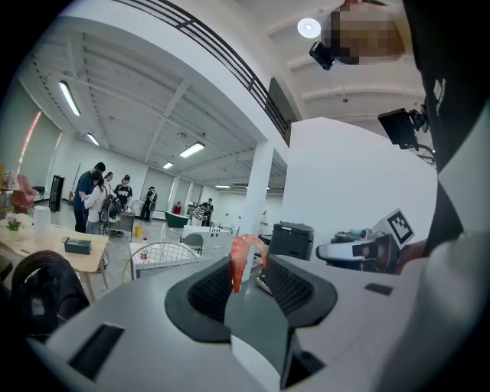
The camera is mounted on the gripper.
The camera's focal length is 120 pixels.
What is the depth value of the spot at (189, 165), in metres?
4.304 metres.
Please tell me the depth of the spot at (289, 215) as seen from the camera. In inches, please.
Looks like 88.6 inches.
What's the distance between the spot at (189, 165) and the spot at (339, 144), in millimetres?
About 4876 millimetres.
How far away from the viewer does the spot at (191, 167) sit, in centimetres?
Maybe 437.0 centimetres.
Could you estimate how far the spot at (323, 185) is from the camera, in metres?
The spot at (323, 185) sits about 1.991 metres away.
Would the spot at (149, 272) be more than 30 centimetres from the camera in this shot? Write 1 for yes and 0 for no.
1
